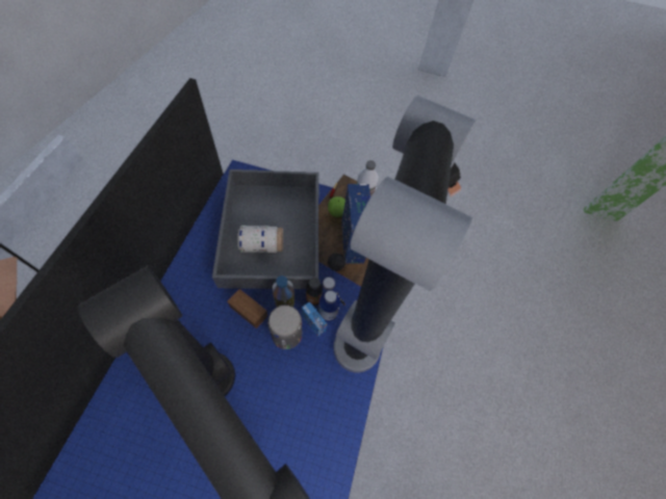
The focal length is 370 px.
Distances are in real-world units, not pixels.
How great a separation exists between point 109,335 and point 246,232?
0.633m

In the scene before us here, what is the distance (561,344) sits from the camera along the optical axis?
81.14 inches

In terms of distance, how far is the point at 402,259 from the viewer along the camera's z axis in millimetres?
407

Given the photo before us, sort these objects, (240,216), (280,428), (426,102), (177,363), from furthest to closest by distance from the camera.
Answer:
1. (240,216)
2. (280,428)
3. (426,102)
4. (177,363)

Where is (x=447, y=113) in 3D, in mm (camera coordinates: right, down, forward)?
(189, -223, 607)

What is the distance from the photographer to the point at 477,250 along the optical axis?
2328 mm

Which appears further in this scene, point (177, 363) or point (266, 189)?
point (266, 189)

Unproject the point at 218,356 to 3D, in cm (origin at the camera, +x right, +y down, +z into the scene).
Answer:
(-27.2, 25.3, 87.4)

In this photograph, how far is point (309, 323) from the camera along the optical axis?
3.460 feet

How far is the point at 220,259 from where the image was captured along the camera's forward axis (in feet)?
3.592

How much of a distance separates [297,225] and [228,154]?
158.9cm

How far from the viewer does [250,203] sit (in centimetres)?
126.5

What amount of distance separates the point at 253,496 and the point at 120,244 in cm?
76.3

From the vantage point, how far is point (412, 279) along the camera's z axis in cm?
42.5

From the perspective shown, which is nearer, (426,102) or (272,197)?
(426,102)

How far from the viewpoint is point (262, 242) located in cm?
111.3

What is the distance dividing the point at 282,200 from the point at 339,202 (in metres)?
0.208

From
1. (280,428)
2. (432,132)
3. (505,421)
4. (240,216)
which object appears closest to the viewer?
(432,132)

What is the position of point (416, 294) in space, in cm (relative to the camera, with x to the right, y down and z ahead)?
(48.9, 26.4, 215.2)

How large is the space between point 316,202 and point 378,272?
2.418ft

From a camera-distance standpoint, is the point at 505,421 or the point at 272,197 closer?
the point at 272,197

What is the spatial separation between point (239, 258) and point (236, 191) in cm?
26.4

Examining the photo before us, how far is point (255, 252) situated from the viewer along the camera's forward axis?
1144 mm
